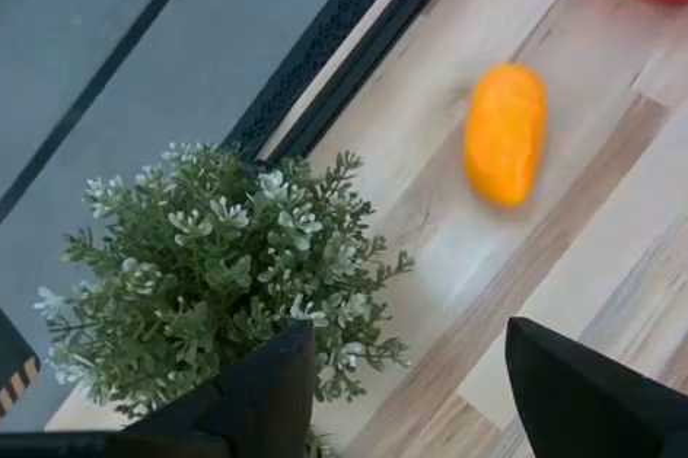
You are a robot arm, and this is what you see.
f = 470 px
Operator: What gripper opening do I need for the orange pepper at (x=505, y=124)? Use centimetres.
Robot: 5.7 centimetres
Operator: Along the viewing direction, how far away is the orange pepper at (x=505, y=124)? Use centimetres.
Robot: 33.8 centimetres
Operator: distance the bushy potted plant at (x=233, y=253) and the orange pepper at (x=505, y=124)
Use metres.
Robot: 0.222 metres
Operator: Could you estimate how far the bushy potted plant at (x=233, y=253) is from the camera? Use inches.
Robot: 8.6 inches
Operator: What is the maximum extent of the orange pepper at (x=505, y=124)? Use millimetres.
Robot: 107 millimetres
